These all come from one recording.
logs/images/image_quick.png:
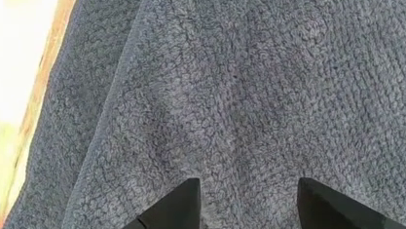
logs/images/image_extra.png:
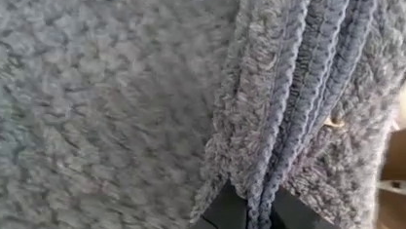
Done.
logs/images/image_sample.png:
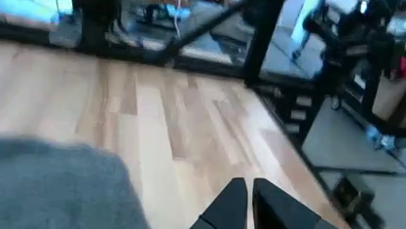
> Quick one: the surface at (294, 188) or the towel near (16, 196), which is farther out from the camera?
The surface at (294, 188).
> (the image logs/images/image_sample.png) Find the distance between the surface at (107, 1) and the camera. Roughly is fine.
67 centimeters.
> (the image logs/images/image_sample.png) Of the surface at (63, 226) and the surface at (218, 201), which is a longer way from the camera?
The surface at (63, 226).
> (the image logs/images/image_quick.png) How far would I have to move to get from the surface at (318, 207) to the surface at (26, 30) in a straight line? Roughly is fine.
24 centimeters.
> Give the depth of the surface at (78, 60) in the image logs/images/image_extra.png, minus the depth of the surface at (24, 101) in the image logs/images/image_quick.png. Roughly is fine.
-11 centimeters.
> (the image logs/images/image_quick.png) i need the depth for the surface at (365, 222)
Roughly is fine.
7 centimeters.
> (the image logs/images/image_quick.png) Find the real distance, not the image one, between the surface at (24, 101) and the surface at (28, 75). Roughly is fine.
2 centimeters.
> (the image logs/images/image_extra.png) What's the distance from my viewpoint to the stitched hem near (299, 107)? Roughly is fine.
9 centimeters.
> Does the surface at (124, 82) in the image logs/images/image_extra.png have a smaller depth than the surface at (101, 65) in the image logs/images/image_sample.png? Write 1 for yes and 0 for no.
1
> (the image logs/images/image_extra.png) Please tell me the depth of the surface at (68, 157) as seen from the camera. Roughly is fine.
13 centimeters.
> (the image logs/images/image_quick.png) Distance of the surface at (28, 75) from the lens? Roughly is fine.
24 centimeters.
